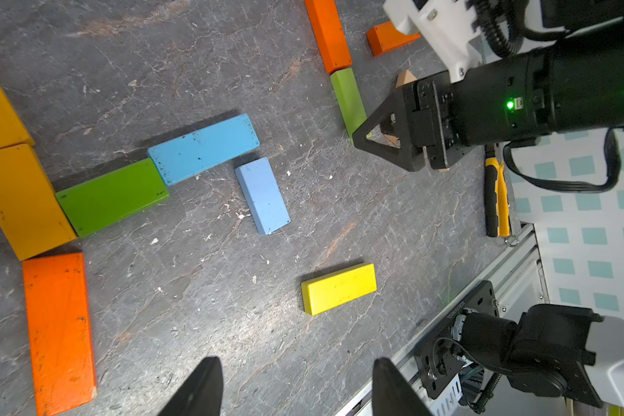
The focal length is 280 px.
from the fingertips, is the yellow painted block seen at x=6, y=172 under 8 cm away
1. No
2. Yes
1
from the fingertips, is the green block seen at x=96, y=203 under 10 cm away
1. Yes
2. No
2
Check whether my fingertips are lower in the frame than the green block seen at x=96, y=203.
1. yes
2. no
1
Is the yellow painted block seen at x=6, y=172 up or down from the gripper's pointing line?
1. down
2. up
2
